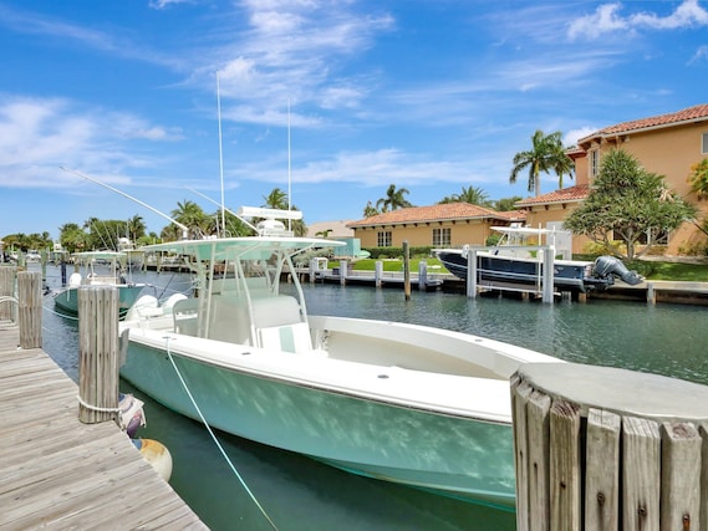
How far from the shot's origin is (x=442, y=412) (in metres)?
3.72

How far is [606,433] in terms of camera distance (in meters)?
1.05

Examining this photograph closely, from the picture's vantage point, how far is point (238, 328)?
20.7ft

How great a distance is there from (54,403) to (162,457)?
114 centimetres

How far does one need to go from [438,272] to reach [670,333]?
15384 millimetres

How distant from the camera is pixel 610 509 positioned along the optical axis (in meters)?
1.06

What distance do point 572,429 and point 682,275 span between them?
2461cm

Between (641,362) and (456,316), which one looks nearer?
(641,362)

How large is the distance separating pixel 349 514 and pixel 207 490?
163 cm

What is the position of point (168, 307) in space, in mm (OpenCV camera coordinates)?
(-4160, 949, 9598)

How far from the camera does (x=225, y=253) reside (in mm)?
6421

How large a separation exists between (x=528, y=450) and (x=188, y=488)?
467 centimetres

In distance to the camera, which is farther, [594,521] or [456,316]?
[456,316]

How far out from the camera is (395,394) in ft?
12.9

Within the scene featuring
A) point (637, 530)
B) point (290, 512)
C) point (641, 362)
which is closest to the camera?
point (637, 530)

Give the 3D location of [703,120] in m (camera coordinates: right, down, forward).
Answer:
(18.39, -7.67, 23.77)

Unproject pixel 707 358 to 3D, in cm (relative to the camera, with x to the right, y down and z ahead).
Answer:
(848, 225, 1085)

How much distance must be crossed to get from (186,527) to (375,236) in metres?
39.0

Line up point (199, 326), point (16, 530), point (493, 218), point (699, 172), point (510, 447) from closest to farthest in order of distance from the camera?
point (16, 530), point (510, 447), point (199, 326), point (699, 172), point (493, 218)

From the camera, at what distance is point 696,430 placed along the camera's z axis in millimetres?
1008

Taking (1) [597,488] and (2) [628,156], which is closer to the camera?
(1) [597,488]

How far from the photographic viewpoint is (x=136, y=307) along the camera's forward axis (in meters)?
9.31

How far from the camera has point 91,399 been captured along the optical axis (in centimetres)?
350
